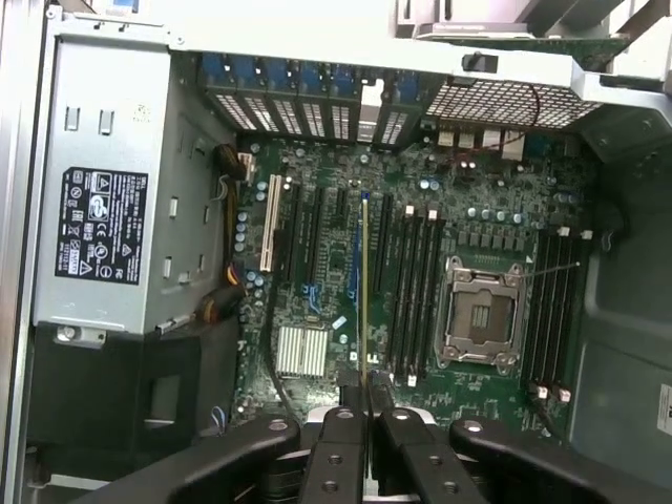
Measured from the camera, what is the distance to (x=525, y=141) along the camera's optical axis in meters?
0.357

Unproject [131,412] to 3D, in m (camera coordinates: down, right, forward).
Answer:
(0.090, -0.118, 0.238)

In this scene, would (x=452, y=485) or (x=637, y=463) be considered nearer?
(x=452, y=485)

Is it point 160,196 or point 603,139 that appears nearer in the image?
point 160,196

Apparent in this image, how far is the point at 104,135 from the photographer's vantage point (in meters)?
0.235

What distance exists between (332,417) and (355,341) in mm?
274

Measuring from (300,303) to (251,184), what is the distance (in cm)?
11.9

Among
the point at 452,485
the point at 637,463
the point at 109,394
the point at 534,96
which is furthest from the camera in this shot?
the point at 637,463

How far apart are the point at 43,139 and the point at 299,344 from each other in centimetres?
24.5

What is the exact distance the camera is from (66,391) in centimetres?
23.8

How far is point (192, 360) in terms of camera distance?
263 millimetres

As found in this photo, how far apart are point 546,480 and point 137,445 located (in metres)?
0.232

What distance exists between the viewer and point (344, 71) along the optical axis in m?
0.255

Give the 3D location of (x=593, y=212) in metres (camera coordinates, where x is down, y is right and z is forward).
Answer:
(-0.040, 0.235, 0.371)

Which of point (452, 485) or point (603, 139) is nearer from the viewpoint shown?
point (452, 485)

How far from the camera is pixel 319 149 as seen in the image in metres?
0.378

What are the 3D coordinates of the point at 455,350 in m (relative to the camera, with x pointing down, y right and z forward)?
(0.084, 0.108, 0.371)

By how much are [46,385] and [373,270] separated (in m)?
0.254

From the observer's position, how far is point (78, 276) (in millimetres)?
238

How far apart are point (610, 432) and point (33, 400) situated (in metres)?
0.405

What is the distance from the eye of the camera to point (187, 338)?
26.1cm

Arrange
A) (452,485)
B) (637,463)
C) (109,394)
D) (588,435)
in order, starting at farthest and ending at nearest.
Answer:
(588,435)
(637,463)
(109,394)
(452,485)

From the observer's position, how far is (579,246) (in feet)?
1.207
